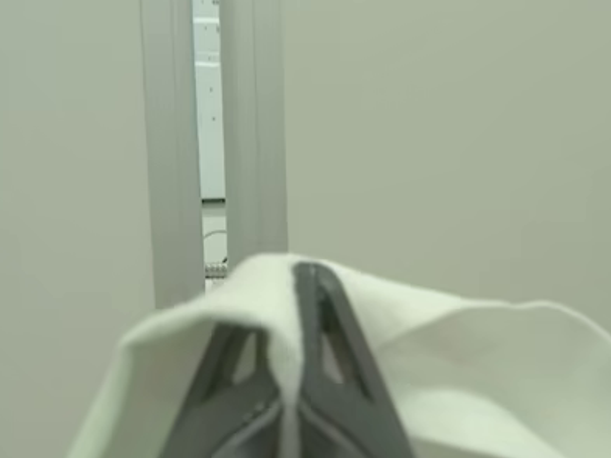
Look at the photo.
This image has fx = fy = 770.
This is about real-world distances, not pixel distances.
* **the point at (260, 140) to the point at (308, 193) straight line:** 1.8 inches.
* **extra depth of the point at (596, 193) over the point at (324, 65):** 3.0 inches.
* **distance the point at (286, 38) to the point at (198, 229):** 5.3 inches.
